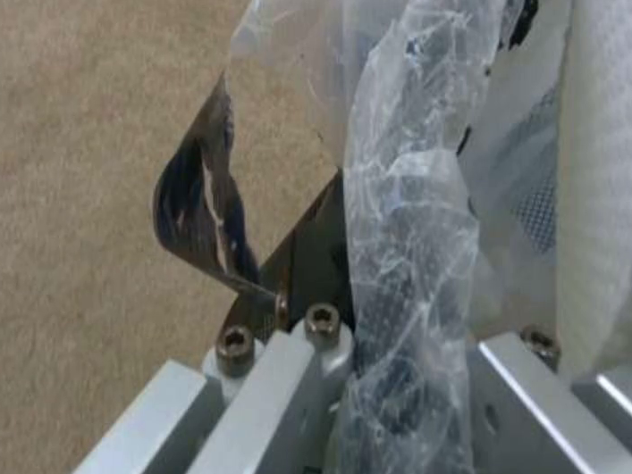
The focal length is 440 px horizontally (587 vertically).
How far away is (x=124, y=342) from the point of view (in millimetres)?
419

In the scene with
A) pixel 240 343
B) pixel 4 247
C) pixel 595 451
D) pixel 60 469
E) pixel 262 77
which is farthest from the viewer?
pixel 262 77

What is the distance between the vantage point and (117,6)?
1.847ft

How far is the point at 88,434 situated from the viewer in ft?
1.257

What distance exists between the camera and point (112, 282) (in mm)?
435

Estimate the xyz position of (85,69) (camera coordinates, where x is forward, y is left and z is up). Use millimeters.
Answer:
(514, 273, 150)

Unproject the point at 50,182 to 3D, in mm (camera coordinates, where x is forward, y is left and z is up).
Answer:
(451, 275, 43)

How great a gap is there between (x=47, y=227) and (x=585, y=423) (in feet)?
1.571

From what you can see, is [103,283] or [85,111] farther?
[85,111]

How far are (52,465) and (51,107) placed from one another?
286 mm

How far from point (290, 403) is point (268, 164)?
0.477m

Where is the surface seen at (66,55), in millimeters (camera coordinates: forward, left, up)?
(512, 295, 161)

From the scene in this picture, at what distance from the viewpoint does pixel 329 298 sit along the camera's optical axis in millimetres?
112

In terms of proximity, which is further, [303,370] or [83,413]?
[83,413]

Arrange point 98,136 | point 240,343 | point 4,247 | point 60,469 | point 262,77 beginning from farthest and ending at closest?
point 262,77, point 98,136, point 4,247, point 60,469, point 240,343

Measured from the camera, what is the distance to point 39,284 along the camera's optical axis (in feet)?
1.359

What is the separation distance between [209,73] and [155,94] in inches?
2.91

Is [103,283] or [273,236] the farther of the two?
[273,236]

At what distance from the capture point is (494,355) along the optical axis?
0.087 metres

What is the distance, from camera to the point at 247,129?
21.78 inches

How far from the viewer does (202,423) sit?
8.2 cm

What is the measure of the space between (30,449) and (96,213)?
175 mm

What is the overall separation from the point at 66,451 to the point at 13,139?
252 millimetres
